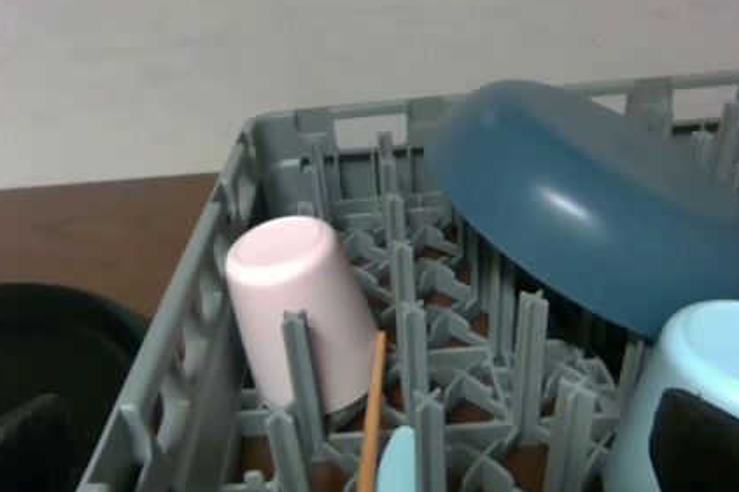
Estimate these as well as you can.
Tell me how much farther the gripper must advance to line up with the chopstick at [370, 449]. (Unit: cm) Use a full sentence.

The gripper's remaining advance to be level with the chopstick at [370, 449] is 11.5 cm.

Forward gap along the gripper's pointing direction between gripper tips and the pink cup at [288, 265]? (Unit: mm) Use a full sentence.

Along where the gripper points, the separation between its tips and the pink cup at [288, 265] is 161 mm.

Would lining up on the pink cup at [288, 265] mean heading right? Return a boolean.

False

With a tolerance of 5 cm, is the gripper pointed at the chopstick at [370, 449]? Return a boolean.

False

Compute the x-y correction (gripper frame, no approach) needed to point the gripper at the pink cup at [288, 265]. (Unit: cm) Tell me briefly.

You'd move 3.5 cm left and 5.1 cm down.

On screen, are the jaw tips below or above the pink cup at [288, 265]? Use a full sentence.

The jaw tips appear below the pink cup at [288, 265] in the frame.

